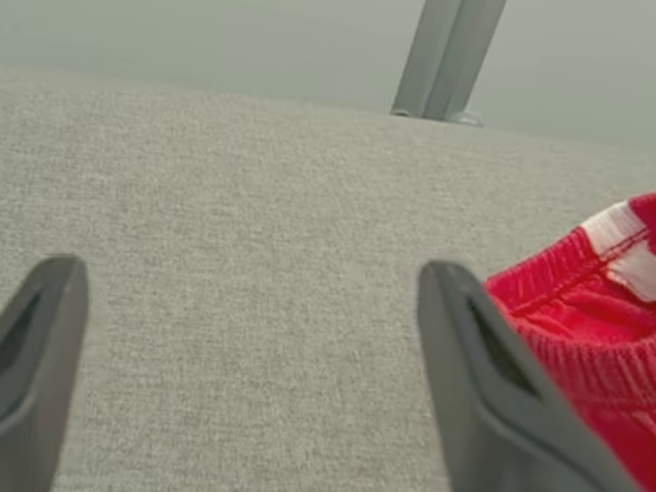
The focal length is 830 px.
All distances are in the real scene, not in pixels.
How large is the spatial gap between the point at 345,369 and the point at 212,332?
43mm

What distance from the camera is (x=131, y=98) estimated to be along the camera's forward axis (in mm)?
393

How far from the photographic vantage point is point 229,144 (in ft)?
1.21

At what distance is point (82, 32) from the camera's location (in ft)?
2.24

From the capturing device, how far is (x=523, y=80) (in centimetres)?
78.5

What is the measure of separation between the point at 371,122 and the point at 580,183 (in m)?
0.11

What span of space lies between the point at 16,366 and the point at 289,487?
14.8 cm

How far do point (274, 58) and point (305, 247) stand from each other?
1.480 feet

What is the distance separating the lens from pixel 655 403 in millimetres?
211

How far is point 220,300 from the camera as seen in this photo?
0.889ft

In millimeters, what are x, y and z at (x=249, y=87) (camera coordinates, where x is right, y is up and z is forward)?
(-71, 143, 736)

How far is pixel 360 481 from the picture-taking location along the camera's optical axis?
0.23m

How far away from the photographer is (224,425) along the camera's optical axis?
0.23 m

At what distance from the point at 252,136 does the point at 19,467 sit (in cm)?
31.8

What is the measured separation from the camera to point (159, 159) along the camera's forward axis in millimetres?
340

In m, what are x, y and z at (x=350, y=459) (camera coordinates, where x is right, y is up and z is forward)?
(0.006, -0.059, 0.231)

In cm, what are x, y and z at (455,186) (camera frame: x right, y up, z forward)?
(5.6, 2.7, 38.1)
